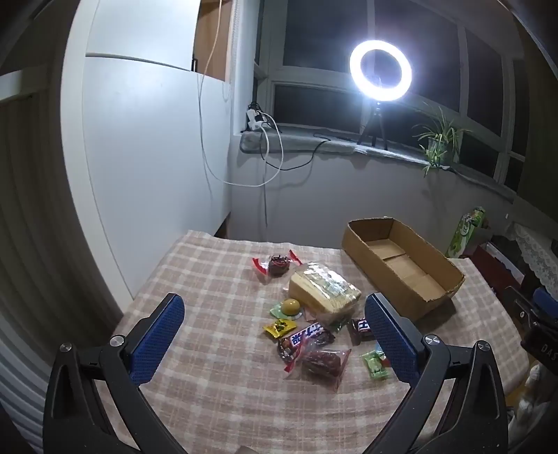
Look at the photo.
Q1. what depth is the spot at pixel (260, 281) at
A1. Approx. 372mm.

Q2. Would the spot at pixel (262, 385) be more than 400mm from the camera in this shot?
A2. No.

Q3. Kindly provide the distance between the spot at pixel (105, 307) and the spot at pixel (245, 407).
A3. Approx. 266mm.

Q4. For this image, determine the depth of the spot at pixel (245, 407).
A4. Approx. 181mm.

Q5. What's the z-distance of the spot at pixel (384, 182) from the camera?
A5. Approx. 745mm.

